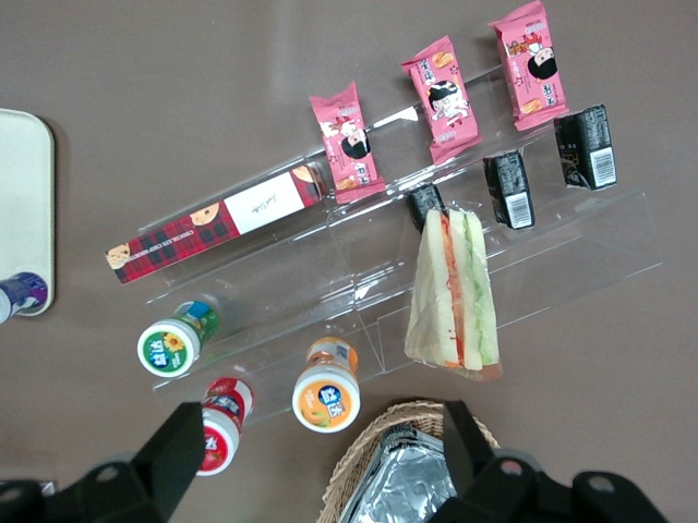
how far to the sandwich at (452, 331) from the fingertips Answer: Around 0.180 meters, I'd say.
What horizontal-and-vertical displacement aligns the gripper with the black packet at (582, 133)? Answer: Roughly 0.216 meters to the right and 0.140 meters up.
if the hand moves 0.2 meters straight ahead, does it still fall short of the black packet at (582, 133) Answer: yes
